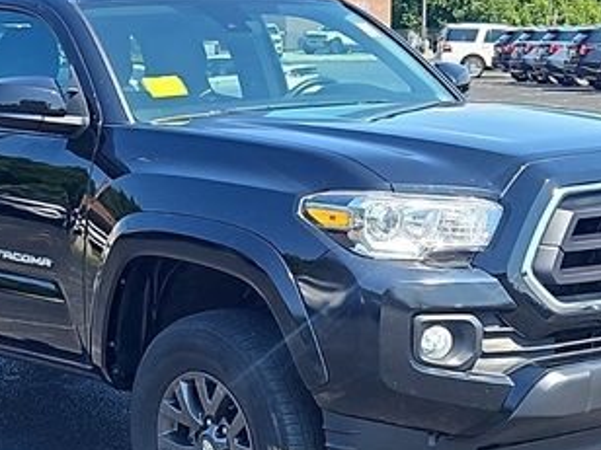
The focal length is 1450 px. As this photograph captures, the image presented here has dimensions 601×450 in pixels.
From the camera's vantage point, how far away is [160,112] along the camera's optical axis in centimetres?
533

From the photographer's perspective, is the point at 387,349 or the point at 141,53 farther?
the point at 141,53

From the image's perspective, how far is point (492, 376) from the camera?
4221 millimetres

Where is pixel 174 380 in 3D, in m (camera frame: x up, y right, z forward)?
(-0.53, -0.43, 4.88)

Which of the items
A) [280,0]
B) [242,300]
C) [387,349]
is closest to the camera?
[387,349]

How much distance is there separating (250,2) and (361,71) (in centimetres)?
55

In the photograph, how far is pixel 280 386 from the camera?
454 cm

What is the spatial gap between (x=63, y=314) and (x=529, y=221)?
189cm

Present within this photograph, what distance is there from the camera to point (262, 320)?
476 centimetres

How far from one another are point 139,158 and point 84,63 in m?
0.59

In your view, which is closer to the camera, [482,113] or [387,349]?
[387,349]

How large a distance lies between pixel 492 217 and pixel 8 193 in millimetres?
2052

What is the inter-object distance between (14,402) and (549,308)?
3.60 meters

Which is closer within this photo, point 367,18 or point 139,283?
point 139,283

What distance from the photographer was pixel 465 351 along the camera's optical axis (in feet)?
13.9

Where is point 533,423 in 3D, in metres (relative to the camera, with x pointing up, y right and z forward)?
(-0.58, 0.68, 4.27)

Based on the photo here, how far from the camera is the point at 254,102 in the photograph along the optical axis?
5.60m

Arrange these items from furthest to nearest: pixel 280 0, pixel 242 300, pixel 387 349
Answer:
1. pixel 280 0
2. pixel 242 300
3. pixel 387 349

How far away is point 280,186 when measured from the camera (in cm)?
456

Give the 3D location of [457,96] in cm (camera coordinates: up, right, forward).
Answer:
(54, 66, 617)

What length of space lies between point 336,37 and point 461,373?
8.13 feet

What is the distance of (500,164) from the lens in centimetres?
446

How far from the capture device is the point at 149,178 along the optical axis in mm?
4955
